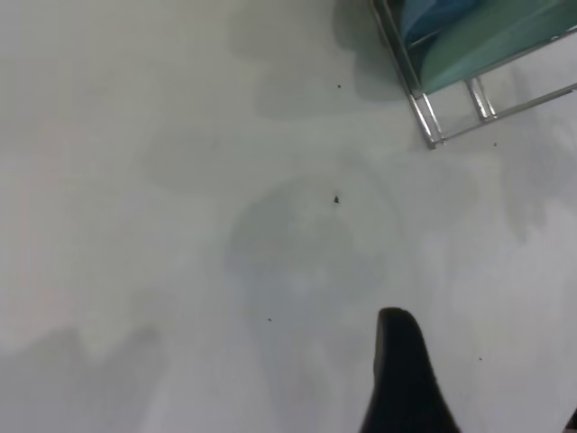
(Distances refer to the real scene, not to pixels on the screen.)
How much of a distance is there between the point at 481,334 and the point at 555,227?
166 millimetres

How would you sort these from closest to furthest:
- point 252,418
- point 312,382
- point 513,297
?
point 252,418 → point 312,382 → point 513,297

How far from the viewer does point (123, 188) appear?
0.846ft

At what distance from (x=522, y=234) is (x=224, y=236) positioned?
30.1cm

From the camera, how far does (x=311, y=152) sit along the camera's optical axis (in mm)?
340

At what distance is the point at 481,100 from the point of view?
47.6 cm

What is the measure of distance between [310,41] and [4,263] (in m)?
0.229

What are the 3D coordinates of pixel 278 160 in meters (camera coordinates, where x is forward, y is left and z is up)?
(0.322, 0.010, 0.037)

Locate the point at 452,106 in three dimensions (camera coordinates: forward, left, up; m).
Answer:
(0.449, -0.127, 0.094)

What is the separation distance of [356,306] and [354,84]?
0.496ft

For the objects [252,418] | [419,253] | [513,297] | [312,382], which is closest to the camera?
[252,418]

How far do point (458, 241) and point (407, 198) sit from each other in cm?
6.0

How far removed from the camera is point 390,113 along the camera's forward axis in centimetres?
39.7

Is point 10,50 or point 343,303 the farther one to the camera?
point 343,303

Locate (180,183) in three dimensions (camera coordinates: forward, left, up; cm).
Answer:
(27.8, 5.7, 2.0)

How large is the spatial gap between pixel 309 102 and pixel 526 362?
27.5 centimetres

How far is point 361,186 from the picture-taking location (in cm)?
36.3

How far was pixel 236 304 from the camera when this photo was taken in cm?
28.6

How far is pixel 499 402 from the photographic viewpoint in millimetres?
413

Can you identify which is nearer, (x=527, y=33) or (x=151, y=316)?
(x=151, y=316)

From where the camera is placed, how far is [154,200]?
0.875 ft

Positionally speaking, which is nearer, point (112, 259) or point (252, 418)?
point (112, 259)

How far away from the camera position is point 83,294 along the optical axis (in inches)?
9.36
